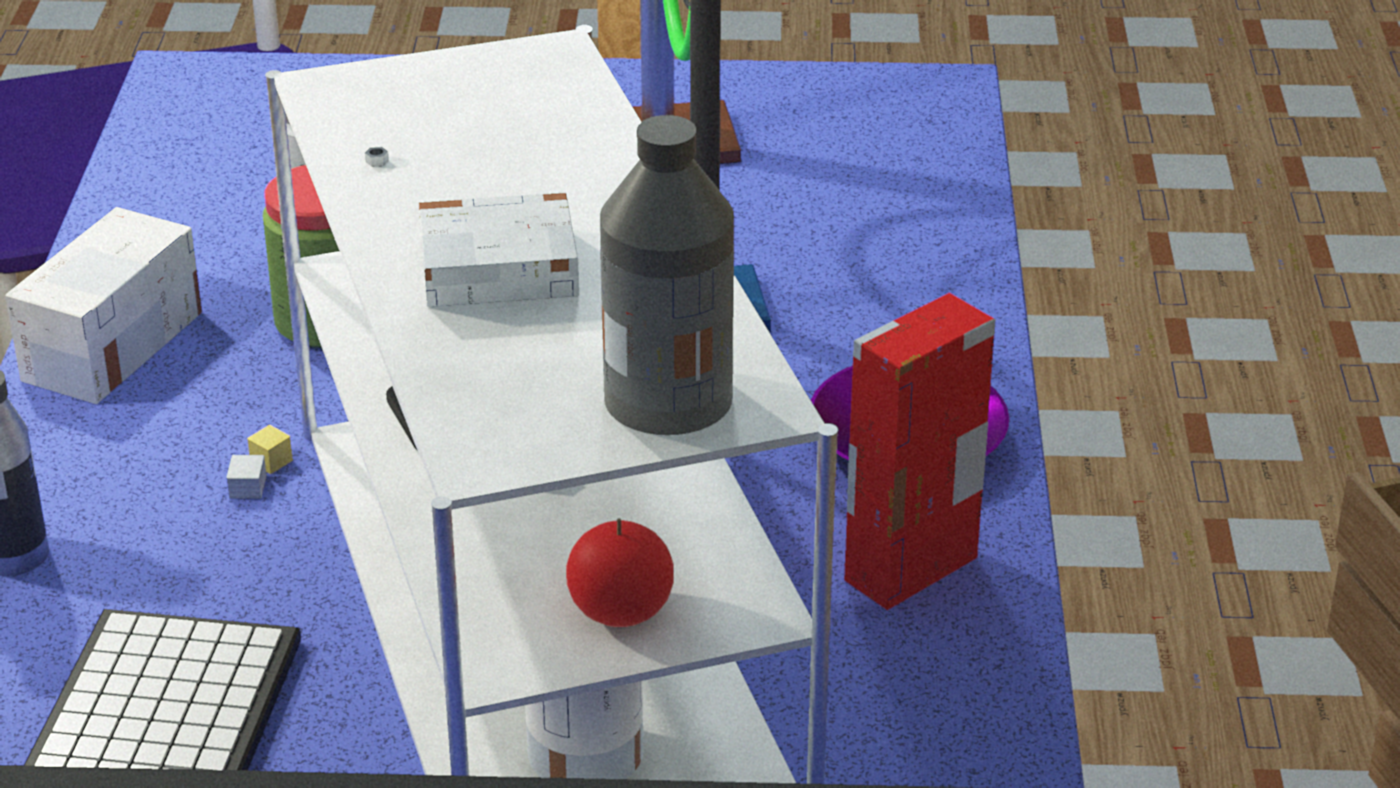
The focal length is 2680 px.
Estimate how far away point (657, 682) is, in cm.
166.8
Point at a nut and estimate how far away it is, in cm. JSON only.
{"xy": [376, 156], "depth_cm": 162.6}
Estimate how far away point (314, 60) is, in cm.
235.0
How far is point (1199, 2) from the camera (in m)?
4.505
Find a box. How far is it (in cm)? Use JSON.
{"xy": [917, 448], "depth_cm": 167.4}
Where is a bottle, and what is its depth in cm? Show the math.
Pixel: (667, 288)
Endpoints: (666, 115), (666, 434)
Size in pixels = 434 - 115 = 319 px
True size: about 17.1 cm
Distance from the camera = focal length * true size / size in pixels = 2680 * 17.1 / 319 = 143.7 cm
